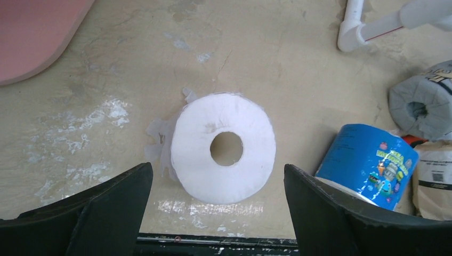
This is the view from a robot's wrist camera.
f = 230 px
In this shot, the vertical image direction of the blue printed roll at [368, 165] with respect to the grey-wrapped paper towel roll at [421, 95] is down.
In this photo, the way the blue printed roll at [368, 165] must go, left or right, to reach the white roll at [220, 113] is left.
In image coordinates, the gripper lies on the following side of the grey-wrapped paper towel roll at [421, 95]: left.
Pushing the grey-wrapped paper towel roll at [421, 95] to the white roll at [220, 113] moves it, in depth from the camera, closer
The way the white roll at [220, 113] must go, vertically in the frame, to land at the blue printed roll at [368, 165] is down.
